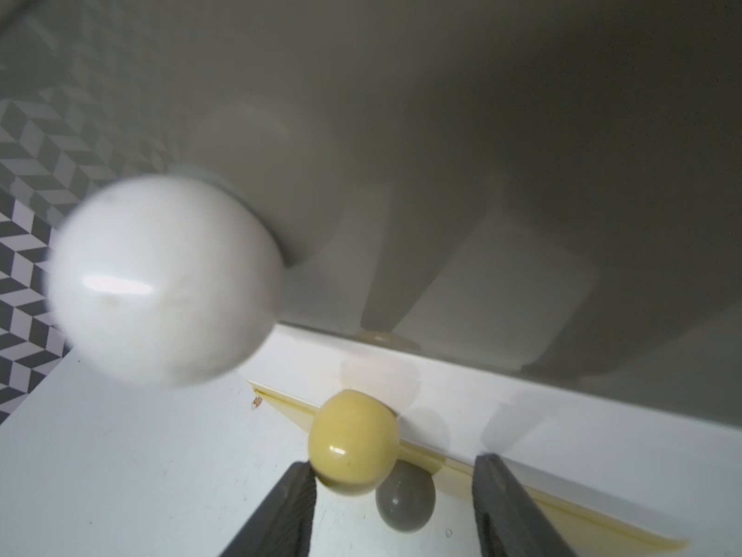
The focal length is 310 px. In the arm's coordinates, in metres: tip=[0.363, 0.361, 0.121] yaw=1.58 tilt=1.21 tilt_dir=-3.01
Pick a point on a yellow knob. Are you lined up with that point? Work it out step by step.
Yellow knob: pixel (353, 441)
Where the gripper would land, going straight down: (392, 470)
Gap right in the image ≈ -0.008 m
Gap up in the image ≈ 0.005 m
Image right, in the arm's axes = (cos(yaw), sin(yaw)) = (cos(1.58), sin(1.58)) = (-0.009, 1.000)
Image up, in the arm's axes = (-sin(yaw), cos(yaw)) = (-1.000, -0.009)
Move = gap right × image right + gap up × image up = -0.008 × (-0.009, 1.000) + 0.005 × (-1.000, -0.009) = (-0.005, -0.008) m
Goal = tip + move = (0.363, 0.361) + (-0.005, -0.008) = (0.358, 0.353) m
Distance to move = √((-0.005)² + (-0.008)²) = 0.009 m
Lined up (within 0.02 m)? 0.009 < 0.02, so yes
